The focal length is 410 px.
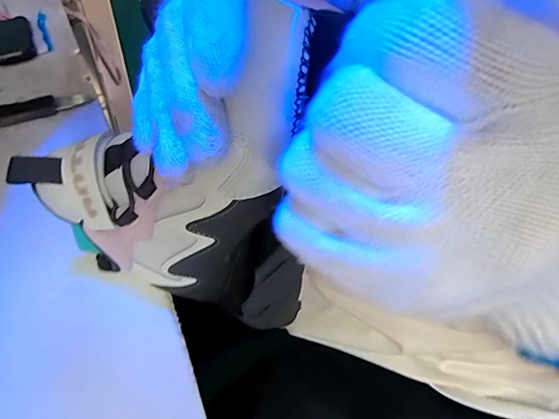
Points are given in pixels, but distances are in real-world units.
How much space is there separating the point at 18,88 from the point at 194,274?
1.080 feet

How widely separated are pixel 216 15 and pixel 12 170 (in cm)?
15.5

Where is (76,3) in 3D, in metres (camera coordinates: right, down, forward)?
(-0.292, -0.297, 0.550)

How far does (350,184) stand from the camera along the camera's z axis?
113 mm

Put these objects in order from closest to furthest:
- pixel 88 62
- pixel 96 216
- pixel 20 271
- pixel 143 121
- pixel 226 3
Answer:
pixel 226 3 < pixel 143 121 < pixel 96 216 < pixel 20 271 < pixel 88 62

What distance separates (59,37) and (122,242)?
384 millimetres

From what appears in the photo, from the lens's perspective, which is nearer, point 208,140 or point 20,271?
point 208,140

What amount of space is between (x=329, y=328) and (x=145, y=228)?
0.22m

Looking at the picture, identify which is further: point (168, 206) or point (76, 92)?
point (76, 92)

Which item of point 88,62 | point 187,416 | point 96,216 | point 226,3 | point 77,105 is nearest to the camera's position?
point 226,3

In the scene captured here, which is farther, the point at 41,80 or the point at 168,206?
the point at 41,80

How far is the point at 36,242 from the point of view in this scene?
30.3cm

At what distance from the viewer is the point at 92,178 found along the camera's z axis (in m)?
0.20

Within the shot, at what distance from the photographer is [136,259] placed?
23.3 centimetres

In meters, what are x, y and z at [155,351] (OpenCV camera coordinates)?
(-0.082, 0.094, 0.263)

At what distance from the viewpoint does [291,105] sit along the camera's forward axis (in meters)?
0.14

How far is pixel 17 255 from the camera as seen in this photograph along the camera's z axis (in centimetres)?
29.5

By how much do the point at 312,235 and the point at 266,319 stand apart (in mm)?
154

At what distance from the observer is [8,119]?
1.200ft

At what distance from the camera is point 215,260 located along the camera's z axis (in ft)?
0.74

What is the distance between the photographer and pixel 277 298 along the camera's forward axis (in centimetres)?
25.1

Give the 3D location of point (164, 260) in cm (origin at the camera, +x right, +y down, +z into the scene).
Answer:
(-6.6, 2.9, 22.7)
